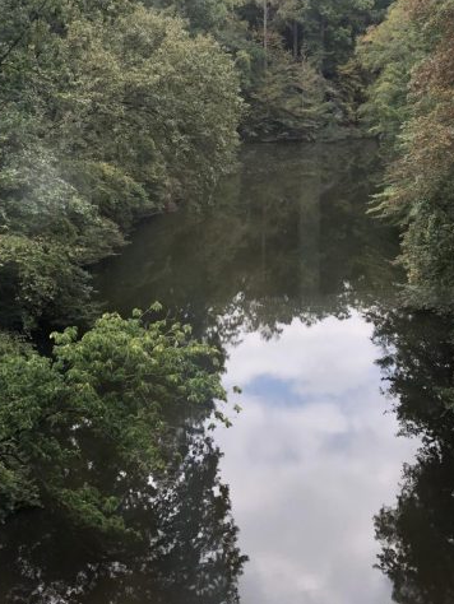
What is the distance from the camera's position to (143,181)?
972 inches

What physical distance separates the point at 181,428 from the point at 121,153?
8.85 metres

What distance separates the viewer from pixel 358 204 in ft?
117

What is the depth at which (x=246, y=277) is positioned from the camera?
2500 cm

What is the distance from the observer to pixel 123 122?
18124mm

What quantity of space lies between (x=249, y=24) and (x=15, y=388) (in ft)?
173

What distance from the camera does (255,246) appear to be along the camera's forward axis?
94.8 ft

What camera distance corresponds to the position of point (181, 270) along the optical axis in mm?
24815

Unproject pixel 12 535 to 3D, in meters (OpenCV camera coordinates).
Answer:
(-3.12, 3.36, 10.60)

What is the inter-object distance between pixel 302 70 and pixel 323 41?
326 inches

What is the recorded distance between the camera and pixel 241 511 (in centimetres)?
1193

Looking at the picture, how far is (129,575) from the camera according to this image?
1003 cm

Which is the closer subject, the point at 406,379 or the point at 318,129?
the point at 406,379

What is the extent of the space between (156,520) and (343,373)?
7.34m

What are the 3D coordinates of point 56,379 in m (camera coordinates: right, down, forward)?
(-2.03, 0.90, 8.53)

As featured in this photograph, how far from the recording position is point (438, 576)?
34.5 ft

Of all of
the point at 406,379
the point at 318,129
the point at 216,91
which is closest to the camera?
the point at 406,379

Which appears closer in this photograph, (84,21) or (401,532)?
(401,532)

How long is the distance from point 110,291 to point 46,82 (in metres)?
10.6

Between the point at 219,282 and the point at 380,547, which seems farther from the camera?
the point at 219,282

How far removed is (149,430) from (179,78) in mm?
12578

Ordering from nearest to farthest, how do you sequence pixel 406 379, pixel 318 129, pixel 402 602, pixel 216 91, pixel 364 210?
pixel 402 602
pixel 406 379
pixel 216 91
pixel 364 210
pixel 318 129

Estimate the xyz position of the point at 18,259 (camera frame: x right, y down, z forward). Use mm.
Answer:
(-4117, -856, 13854)
